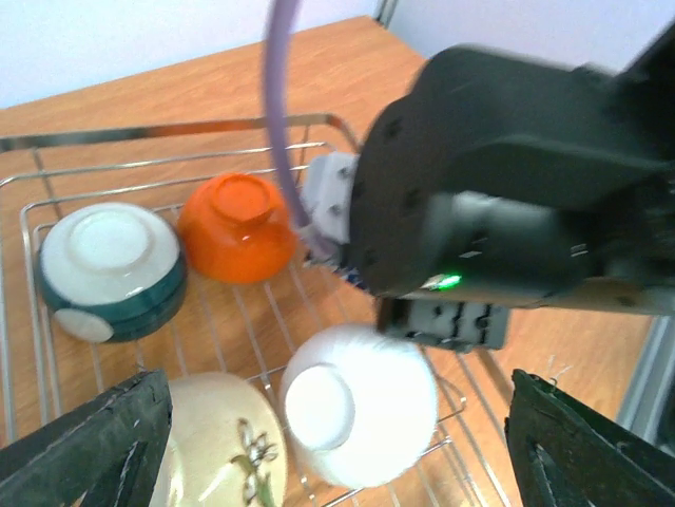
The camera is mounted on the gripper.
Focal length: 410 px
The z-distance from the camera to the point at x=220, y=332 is 38.0 centimetres.
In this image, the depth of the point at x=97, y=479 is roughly 7.0 centimetres.
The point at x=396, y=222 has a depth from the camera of 11.0 centimetres.
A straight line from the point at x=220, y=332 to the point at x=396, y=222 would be 30.8 centimetres long.
